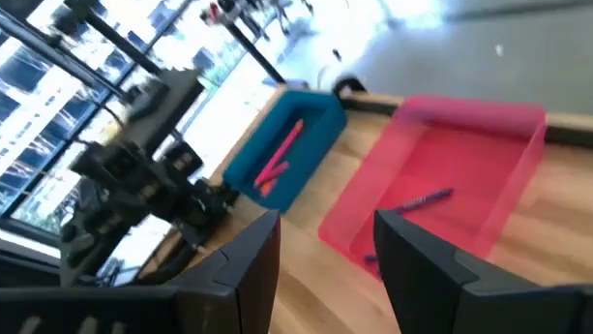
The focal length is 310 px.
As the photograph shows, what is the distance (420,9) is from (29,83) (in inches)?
131.31

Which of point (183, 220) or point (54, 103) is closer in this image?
point (183, 220)

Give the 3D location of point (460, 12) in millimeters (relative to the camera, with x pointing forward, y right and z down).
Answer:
(2024, 1073, -1011)

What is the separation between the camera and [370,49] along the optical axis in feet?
8.033

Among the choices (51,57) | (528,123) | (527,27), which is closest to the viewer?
(528,123)

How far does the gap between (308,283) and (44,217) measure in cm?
353.2

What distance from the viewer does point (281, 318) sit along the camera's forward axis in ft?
1.546

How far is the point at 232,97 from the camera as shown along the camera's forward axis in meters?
3.549

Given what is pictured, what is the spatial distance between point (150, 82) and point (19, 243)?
8.229 ft

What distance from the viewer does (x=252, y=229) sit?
86mm

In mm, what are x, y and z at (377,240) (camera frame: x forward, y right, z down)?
(101, 26, 24)

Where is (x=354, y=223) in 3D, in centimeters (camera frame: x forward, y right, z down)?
(46.9, 8.7, 8.4)

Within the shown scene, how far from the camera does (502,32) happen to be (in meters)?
1.709

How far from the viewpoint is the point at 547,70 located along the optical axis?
56.00 inches

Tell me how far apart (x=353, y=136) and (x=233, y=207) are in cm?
31.4

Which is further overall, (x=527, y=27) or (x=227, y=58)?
(x=227, y=58)

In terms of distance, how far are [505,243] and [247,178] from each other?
1.710 ft

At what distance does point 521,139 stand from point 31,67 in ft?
11.876

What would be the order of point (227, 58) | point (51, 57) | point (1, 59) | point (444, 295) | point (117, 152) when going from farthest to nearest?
1. point (227, 58)
2. point (1, 59)
3. point (51, 57)
4. point (117, 152)
5. point (444, 295)

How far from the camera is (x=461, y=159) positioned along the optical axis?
432mm

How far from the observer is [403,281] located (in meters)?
0.082

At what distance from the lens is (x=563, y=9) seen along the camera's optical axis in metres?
1.545
